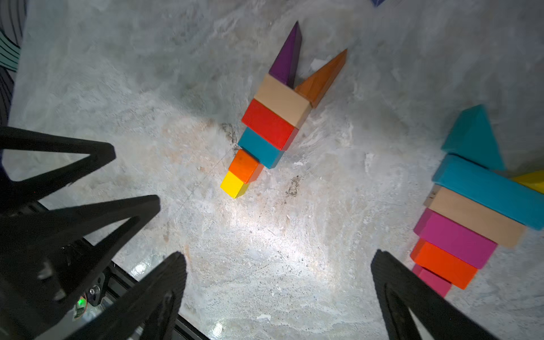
Q: check: width of the brown-orange block at (427, 255) < 9.5 millimetres? True or false?
A: False.
Q: Does a 50 millimetres opening suffice to grasp the beige block at (286, 103) across its width? True or false?
A: True.
Q: Measure longest side of the beige block at (286, 103). Use millimeters. No need to be exact. Digits only.
A: 61
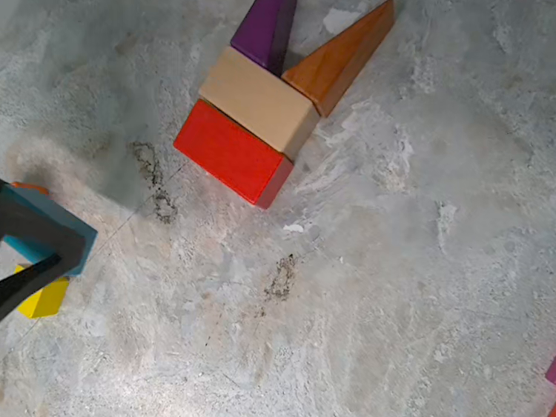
Q: Measure longest side of the red block at (217, 143). Use millimeters. No need to be exact. Digits only.
A: 63
